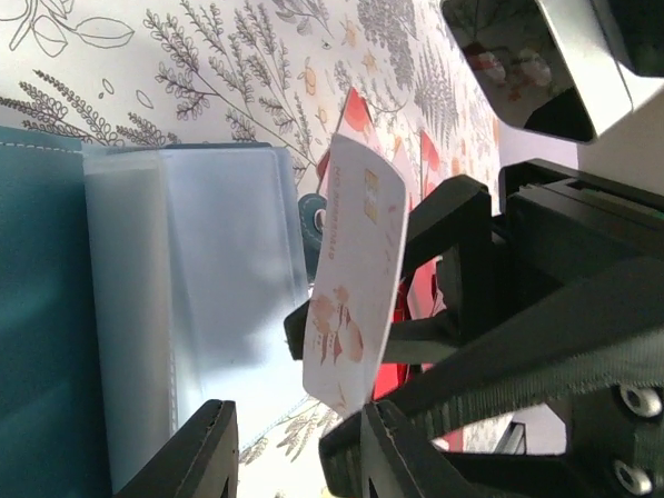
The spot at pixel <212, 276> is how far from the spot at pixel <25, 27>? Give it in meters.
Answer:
0.079 m
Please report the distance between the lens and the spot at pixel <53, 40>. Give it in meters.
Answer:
0.117 m
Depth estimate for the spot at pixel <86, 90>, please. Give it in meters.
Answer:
0.125 m
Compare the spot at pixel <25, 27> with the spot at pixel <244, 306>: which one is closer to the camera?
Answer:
The spot at pixel <25, 27>
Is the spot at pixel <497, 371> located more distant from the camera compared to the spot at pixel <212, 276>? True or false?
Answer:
False
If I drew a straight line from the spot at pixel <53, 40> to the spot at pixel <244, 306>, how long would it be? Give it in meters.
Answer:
0.091 m
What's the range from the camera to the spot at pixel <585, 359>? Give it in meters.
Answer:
0.090 m
